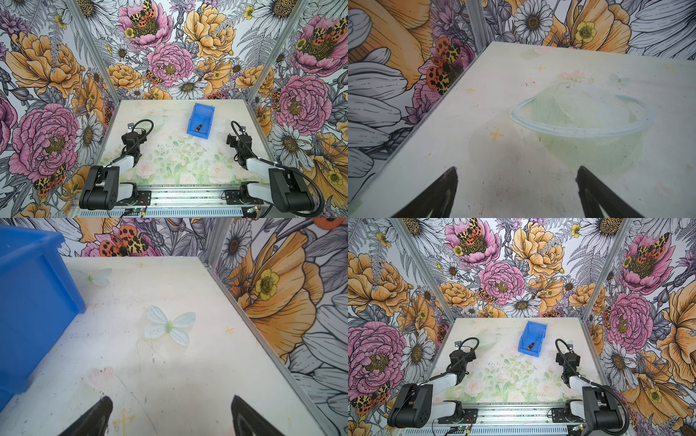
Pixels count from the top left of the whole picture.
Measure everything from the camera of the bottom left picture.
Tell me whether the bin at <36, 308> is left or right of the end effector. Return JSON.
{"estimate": "left"}
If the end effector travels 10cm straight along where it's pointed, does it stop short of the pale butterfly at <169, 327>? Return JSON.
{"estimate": true}
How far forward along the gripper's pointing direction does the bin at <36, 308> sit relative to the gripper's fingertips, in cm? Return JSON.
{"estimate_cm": 9.4}
